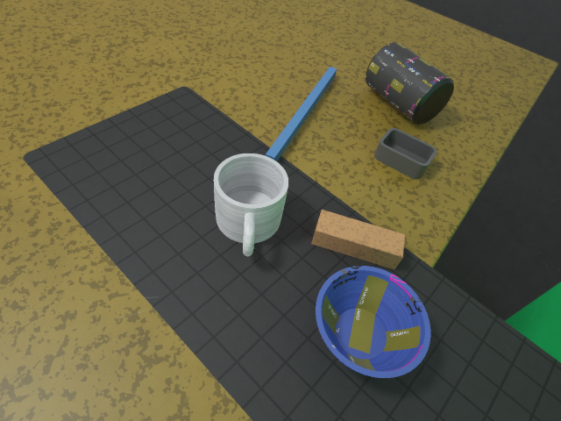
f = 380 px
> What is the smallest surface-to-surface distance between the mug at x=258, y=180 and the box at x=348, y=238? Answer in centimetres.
3.8 cm
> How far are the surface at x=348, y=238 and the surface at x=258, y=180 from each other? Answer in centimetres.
11.7 cm
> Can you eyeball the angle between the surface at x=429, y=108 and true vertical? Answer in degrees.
0 deg
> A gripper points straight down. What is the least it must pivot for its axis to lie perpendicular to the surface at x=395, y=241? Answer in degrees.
0 deg
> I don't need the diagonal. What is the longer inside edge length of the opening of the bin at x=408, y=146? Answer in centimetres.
6.0 cm
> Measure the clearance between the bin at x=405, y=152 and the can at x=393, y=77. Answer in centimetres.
4.1 cm
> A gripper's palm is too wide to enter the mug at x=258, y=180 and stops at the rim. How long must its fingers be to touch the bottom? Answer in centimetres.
5.2 cm
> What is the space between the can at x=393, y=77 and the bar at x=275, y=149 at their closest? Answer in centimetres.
4.9 cm
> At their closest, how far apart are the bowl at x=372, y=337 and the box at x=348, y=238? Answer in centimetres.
3.8 cm
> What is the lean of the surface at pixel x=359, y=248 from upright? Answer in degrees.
1 deg
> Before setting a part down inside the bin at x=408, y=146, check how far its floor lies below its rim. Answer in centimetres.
2.1 cm
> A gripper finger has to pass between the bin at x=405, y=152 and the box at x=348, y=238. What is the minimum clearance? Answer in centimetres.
11.7 cm
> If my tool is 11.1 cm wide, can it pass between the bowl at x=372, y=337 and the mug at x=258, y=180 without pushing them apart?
nope
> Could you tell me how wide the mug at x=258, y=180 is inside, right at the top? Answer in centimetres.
6.4 cm
